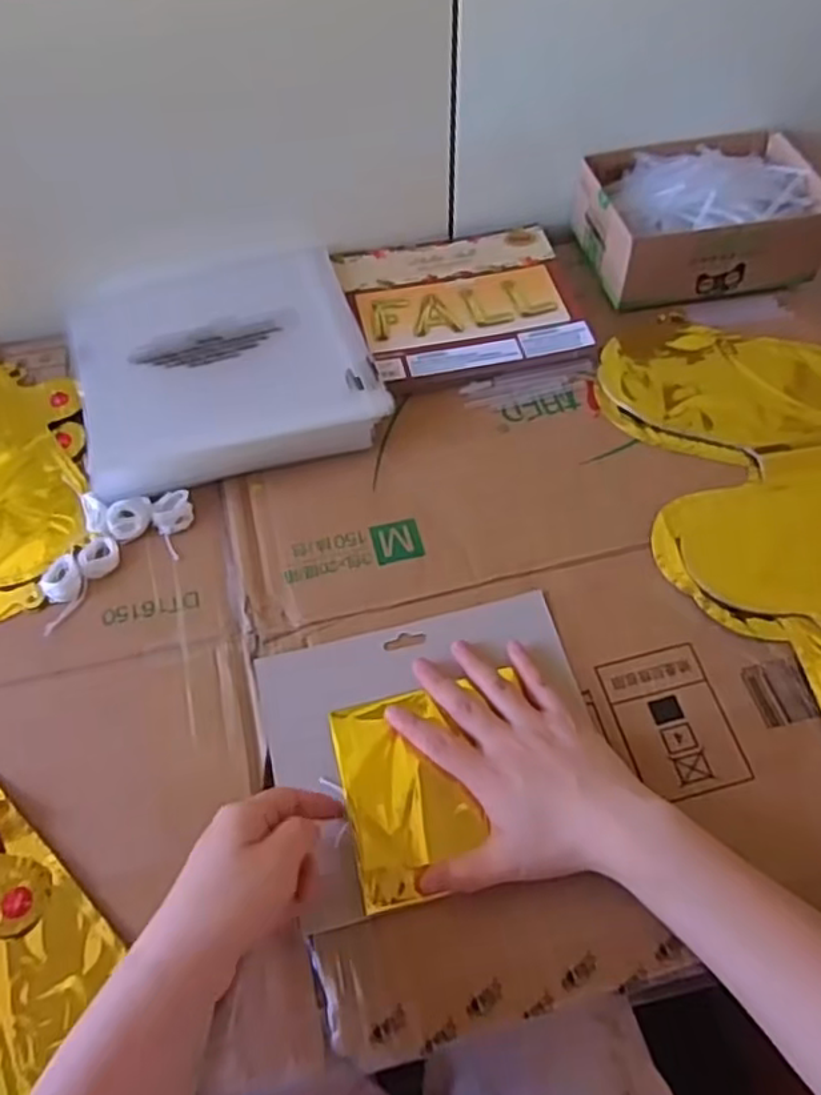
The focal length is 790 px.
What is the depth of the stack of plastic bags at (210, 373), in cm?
62.4
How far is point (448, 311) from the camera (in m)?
0.671
